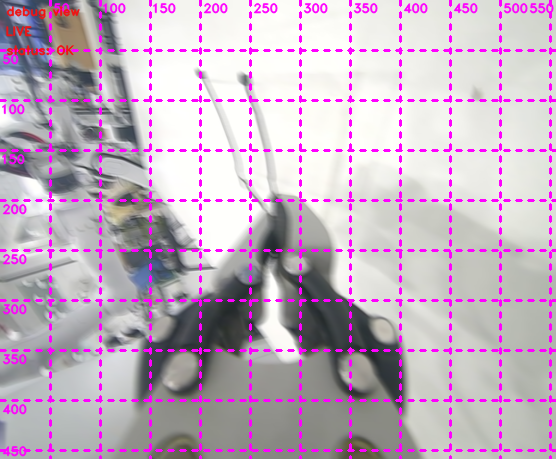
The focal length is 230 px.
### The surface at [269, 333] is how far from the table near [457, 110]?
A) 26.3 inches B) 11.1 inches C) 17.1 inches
B

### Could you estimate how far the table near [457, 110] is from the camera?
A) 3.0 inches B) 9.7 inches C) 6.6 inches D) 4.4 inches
A

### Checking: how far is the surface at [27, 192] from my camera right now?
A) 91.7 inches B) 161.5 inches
B

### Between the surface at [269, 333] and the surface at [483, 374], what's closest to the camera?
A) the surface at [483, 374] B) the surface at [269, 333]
A

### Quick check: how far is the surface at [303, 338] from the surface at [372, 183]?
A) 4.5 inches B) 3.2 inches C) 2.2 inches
B

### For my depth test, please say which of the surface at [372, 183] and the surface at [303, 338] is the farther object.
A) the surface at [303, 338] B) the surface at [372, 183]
B

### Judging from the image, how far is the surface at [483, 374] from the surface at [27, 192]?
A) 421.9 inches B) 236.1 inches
B

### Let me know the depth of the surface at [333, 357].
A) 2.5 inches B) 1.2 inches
A

